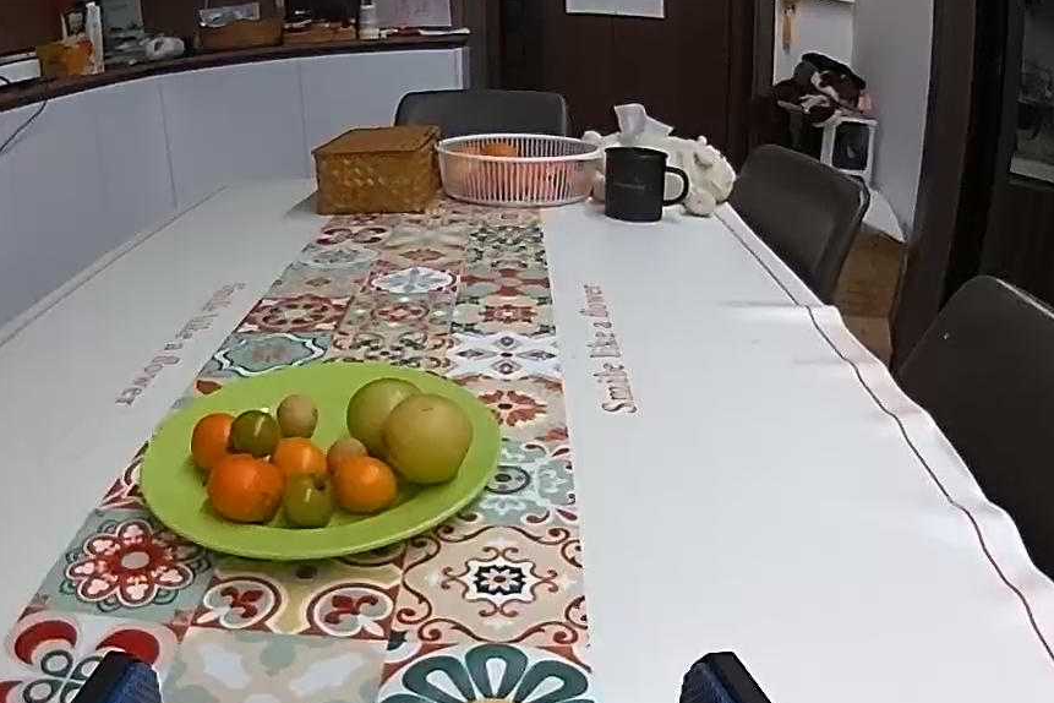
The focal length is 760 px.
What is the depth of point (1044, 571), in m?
0.353
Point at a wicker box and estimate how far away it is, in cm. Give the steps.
Position in the image: (376, 169)
Endpoints: (314, 172), (437, 167)
Span in the image = sqrt((437 - 314)^2 + (172 - 167)^2) = 123 px
True span ≈ 17.8 cm
Distance from the camera = focal length * true span / span in the image = 760 * 17.8 / 123 = 110.0 cm
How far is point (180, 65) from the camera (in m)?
1.947
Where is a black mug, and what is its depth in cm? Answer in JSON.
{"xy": [639, 184], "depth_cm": 95.7}
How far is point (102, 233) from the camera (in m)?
1.741
